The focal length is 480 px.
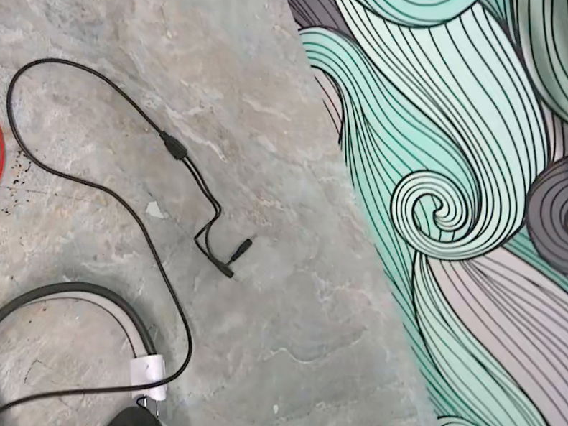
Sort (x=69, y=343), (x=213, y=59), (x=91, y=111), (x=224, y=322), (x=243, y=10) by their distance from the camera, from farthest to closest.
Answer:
(x=243, y=10)
(x=213, y=59)
(x=224, y=322)
(x=91, y=111)
(x=69, y=343)

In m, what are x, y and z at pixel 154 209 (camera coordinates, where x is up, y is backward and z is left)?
(0.004, -0.485, 0.134)

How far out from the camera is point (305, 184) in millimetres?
648

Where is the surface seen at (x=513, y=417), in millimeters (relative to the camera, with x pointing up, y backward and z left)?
(-239, -712, -274)

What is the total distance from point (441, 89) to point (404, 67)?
0.165ft

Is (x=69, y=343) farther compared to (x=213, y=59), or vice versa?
(x=213, y=59)

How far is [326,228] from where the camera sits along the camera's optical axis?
0.663 meters

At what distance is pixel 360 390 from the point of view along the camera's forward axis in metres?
0.661

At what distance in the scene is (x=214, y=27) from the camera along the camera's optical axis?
578 mm

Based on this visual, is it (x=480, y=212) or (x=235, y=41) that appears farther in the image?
(x=480, y=212)

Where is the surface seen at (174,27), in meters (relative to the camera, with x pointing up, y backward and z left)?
(0.199, -0.534, 0.125)

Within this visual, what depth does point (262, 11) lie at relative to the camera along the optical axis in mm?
639

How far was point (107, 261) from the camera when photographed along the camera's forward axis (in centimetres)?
44.1

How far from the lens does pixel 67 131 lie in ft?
1.407

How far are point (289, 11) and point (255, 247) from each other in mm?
314

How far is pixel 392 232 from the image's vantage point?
2.393 ft

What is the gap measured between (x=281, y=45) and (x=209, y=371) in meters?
0.398

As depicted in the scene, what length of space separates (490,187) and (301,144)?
21.8 cm

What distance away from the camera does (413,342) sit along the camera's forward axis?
2.468 ft

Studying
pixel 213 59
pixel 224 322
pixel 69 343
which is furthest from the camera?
pixel 213 59

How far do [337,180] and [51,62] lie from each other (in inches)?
15.83

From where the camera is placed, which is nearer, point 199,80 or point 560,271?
point 199,80

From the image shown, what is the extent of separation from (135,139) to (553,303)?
19.52 inches
